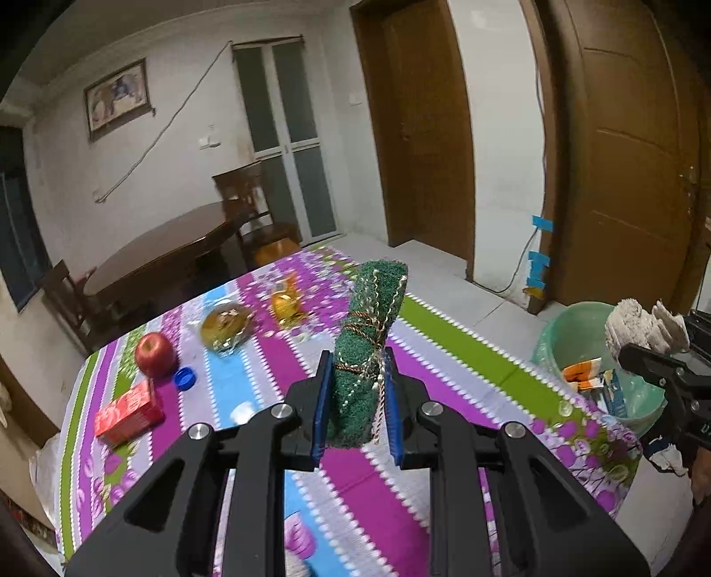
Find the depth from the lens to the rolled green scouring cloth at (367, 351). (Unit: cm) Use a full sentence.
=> The depth of the rolled green scouring cloth at (367, 351) is 12.5 cm.
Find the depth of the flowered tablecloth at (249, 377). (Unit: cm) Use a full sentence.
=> The depth of the flowered tablecloth at (249, 377) is 34.2 cm.
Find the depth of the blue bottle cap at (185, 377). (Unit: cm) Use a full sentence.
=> The depth of the blue bottle cap at (185, 377) is 35.1 cm.
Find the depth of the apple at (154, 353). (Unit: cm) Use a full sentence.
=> The depth of the apple at (154, 353) is 33.7 cm.
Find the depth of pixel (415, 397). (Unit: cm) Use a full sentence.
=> The depth of pixel (415, 397) is 8.9 cm.
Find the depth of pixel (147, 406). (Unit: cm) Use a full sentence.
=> The depth of pixel (147, 406) is 26.5 cm.
